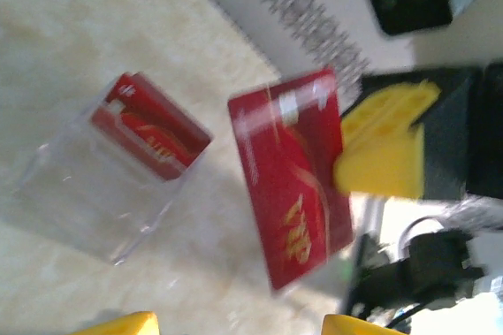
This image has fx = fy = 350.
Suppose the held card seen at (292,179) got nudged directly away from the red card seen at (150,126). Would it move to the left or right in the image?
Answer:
Right
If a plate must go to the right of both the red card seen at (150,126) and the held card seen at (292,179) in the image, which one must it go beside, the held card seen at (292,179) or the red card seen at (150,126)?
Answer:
The held card
